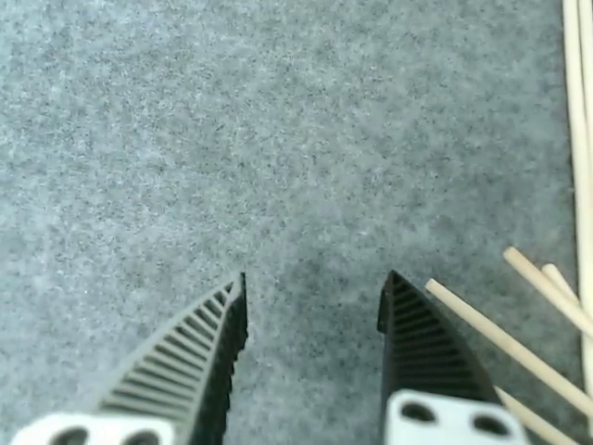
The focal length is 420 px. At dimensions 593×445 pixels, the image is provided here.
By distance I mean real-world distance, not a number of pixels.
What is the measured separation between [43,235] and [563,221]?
0.660 feet

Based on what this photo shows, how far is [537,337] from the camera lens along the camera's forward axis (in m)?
0.155

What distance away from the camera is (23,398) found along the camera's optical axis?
153 mm

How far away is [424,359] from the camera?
90mm

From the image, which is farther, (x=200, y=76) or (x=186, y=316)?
(x=200, y=76)

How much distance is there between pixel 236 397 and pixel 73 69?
0.149 m

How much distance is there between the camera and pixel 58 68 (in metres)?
0.178

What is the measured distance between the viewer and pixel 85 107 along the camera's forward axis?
0.174 m

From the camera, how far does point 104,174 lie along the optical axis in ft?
0.550

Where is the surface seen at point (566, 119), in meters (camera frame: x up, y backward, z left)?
(0.042, -0.169, -0.109)

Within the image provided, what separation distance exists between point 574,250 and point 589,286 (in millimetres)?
15

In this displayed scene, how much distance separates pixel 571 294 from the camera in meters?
0.153

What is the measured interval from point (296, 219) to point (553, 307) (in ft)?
0.333

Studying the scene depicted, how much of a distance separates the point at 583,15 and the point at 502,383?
5.99 inches

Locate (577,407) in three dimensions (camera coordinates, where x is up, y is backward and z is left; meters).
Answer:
(-0.065, -0.147, -0.100)

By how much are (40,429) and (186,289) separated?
0.089m

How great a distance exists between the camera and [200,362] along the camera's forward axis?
91mm

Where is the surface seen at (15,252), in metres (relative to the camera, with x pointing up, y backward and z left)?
(-0.011, -0.161, 0.108)

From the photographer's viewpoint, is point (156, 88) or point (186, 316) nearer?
point (186, 316)

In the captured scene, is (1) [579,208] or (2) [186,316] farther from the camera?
(1) [579,208]

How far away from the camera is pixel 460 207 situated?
0.162 meters
